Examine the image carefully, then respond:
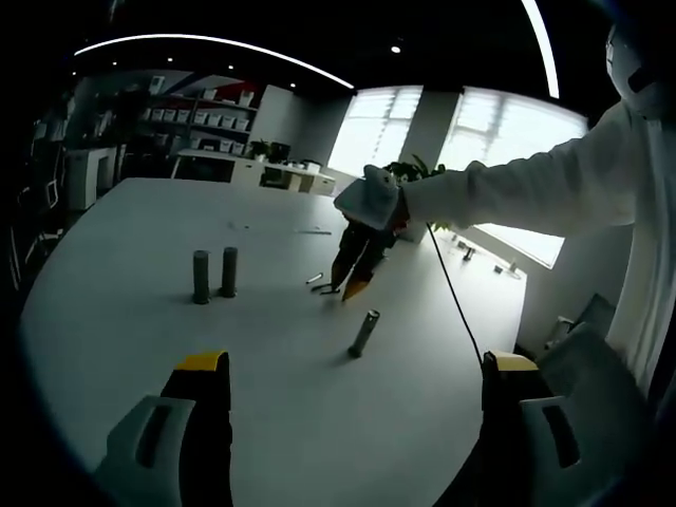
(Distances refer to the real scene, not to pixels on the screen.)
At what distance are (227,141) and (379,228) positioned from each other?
5.132 m

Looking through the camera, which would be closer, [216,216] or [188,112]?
[216,216]

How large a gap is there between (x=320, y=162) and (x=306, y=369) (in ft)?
15.026

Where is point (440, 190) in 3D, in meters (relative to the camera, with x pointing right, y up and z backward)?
(0.119, 0.091, -0.277)

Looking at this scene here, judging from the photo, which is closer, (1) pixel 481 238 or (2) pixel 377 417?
(2) pixel 377 417

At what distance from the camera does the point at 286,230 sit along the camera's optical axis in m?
0.559

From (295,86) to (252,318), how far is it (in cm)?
581.4

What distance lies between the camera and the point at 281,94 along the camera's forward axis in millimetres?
4032

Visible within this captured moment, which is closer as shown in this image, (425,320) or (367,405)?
(367,405)

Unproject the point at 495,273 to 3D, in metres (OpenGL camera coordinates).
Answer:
(0.741, -0.078, -0.987)

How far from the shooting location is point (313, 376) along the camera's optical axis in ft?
0.660

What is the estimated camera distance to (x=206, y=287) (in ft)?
0.748

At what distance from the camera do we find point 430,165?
2515mm

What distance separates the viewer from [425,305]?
1.383ft

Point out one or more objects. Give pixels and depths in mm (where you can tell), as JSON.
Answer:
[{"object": "long desk", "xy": [244, 170], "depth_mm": 2444}, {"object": "plant", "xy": [417, 170], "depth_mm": 839}, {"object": "light strip", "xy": [213, 39]}]

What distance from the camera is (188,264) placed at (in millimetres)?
283

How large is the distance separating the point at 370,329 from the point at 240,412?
157mm

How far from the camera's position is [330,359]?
23.1 centimetres
